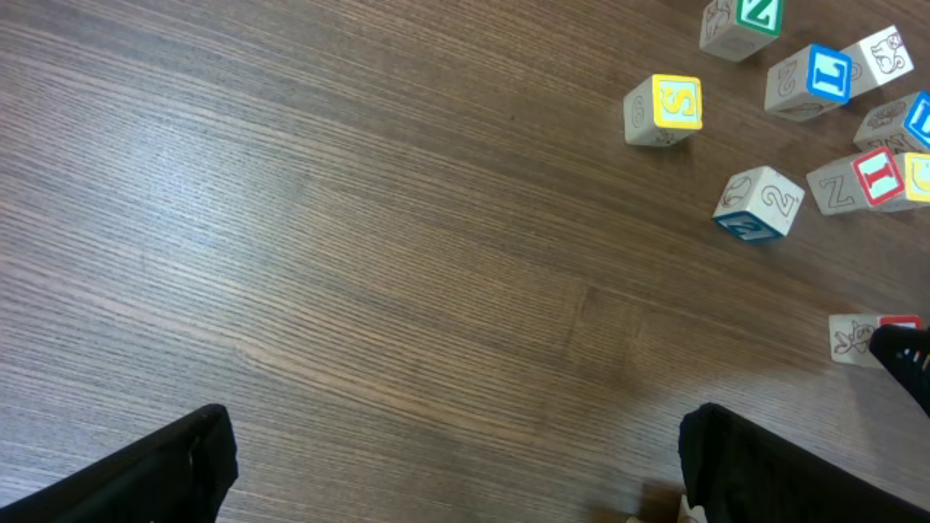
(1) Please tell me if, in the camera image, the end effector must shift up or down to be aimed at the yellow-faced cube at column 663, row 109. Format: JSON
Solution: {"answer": "up"}
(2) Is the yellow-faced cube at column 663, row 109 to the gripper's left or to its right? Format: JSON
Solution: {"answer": "right"}
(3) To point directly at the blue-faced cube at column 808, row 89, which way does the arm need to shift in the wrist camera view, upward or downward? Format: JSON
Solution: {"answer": "up"}
